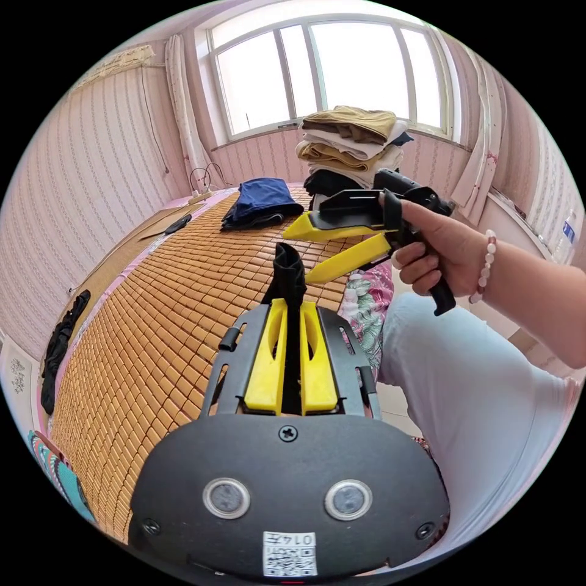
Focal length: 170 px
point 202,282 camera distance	40.9 centimetres
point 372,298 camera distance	31.7 centimetres
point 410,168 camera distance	85.4 centimetres
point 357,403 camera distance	5.8 centimetres
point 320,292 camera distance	33.5 centimetres
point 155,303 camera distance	39.2 centimetres
